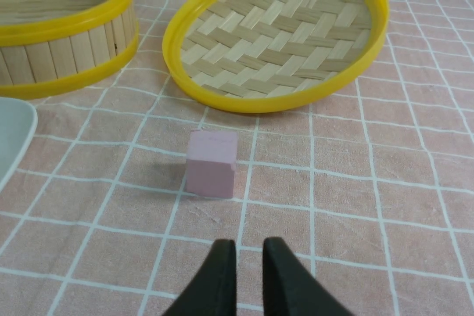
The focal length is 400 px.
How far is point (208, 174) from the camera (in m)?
0.27
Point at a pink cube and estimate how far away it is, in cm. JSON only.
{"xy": [213, 145], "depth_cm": 27.4}
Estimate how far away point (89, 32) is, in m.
0.36
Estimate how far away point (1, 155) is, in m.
0.29
